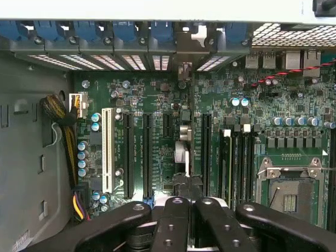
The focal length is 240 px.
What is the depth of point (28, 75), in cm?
17.2
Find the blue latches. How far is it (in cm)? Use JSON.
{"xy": [128, 30], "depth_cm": 12.7}
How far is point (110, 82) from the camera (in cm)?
24.8
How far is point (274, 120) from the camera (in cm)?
25.1
